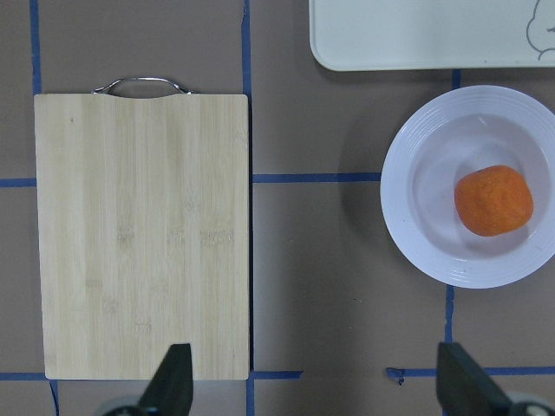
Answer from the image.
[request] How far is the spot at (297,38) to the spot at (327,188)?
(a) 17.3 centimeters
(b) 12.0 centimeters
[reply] (a) 17.3 centimeters
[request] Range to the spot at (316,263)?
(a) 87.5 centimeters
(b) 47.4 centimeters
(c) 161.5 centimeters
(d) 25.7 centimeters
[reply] (b) 47.4 centimeters
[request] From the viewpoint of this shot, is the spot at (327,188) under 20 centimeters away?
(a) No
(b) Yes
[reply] (a) No
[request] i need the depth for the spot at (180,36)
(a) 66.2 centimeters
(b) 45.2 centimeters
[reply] (b) 45.2 centimeters
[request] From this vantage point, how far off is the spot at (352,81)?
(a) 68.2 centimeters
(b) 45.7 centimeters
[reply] (b) 45.7 centimeters
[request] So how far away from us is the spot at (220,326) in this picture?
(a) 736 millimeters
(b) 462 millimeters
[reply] (b) 462 millimeters
